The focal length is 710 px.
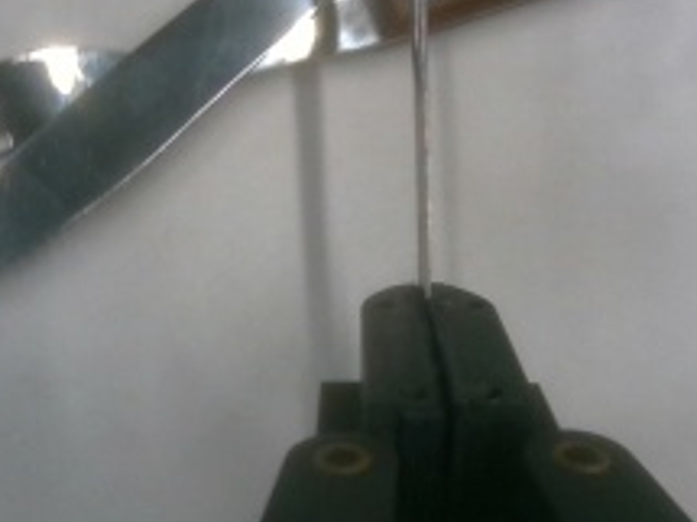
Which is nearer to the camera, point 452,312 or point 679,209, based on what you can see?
point 452,312

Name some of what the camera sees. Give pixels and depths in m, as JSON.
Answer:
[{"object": "knife blade", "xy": [144, 85], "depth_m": 0.114}]

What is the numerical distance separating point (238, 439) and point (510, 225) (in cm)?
6.6

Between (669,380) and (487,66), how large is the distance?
75mm

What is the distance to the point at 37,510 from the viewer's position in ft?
0.361

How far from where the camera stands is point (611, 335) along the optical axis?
14.2 cm

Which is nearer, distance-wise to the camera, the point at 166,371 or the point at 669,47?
the point at 166,371

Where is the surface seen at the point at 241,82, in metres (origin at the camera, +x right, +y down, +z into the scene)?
(-0.019, -0.031, 0.126)

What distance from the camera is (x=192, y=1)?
125 mm

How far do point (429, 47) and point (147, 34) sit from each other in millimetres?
52

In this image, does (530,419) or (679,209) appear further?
(679,209)

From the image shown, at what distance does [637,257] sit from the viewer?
0.477 ft

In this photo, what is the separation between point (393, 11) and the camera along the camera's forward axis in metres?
0.126

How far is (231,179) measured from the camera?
124 mm

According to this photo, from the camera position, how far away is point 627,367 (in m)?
0.142

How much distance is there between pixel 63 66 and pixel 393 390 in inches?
3.10

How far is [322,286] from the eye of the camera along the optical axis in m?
0.126

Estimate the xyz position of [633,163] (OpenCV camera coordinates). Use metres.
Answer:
(0.060, -0.020, 0.147)
